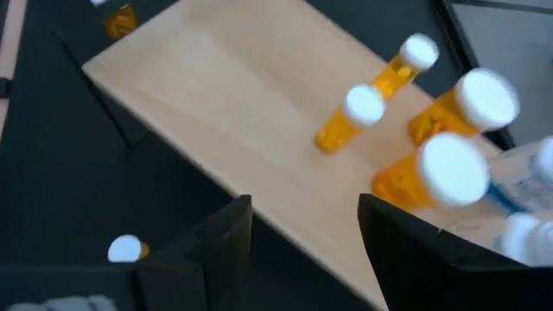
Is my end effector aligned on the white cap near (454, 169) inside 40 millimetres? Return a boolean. False
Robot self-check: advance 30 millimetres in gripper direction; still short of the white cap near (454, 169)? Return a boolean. True
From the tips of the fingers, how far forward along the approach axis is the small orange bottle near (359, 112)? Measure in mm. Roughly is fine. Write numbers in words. Seventy-four millimetres.
